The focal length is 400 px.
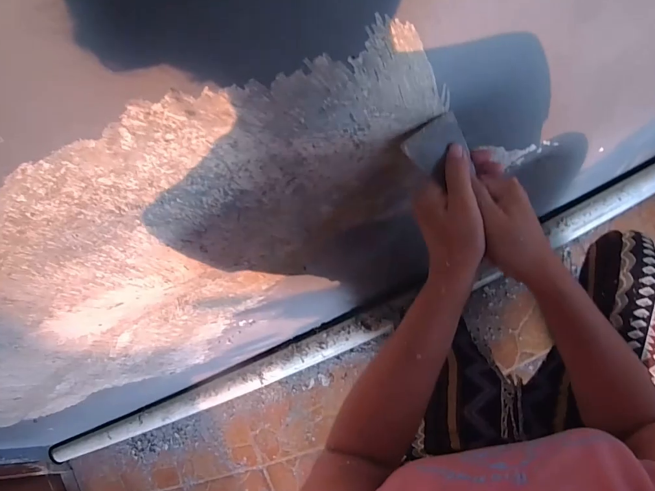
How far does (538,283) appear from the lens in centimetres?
32.1

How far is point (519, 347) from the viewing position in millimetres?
739

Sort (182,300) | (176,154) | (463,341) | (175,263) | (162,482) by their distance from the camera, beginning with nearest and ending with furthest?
(176,154)
(175,263)
(182,300)
(463,341)
(162,482)

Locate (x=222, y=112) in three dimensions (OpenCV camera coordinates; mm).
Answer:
(-71, -90, 251)

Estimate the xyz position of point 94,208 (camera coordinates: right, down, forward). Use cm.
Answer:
(-18.1, -3.2, 27.2)

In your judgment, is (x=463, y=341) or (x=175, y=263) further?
(x=463, y=341)

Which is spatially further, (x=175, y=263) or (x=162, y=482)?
(x=162, y=482)

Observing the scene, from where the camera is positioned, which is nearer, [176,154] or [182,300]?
[176,154]

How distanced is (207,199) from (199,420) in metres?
0.832

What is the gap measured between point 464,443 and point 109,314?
0.504 metres

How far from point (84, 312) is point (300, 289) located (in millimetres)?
325

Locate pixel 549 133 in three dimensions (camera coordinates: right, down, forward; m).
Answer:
(0.280, -0.148, 0.438)

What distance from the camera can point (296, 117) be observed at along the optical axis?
0.283 metres

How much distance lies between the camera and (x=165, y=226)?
1.103 feet

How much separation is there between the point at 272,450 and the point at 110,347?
0.517 meters

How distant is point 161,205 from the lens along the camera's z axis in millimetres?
309

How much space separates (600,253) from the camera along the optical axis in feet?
1.227

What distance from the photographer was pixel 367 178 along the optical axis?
0.403 metres

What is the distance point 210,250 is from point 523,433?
439mm

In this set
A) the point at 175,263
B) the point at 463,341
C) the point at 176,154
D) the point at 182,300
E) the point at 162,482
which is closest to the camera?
the point at 176,154

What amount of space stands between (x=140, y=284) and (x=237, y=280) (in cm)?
13.3

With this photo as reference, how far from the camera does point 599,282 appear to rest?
36.7 cm

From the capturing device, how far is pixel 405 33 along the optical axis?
238 millimetres
